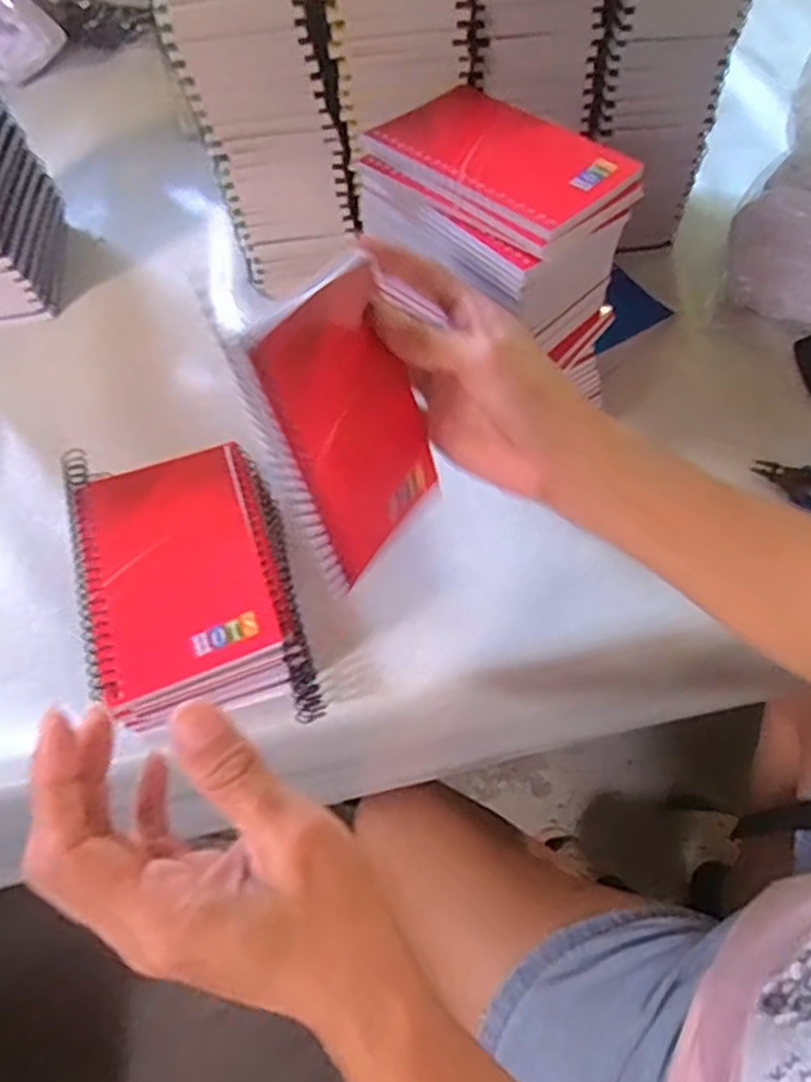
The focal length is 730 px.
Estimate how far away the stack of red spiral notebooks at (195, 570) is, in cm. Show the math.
Edge pixels: (200, 451), (232, 709)
Physical size ~ 14.4 cm
Size in the image = sqrt((232 - 200)**2 + (709 - 451)**2) = 260 px
Distance from the camera = focal length * physical size / size in the image = 730 * 14.4 / 260 = 40.4 cm
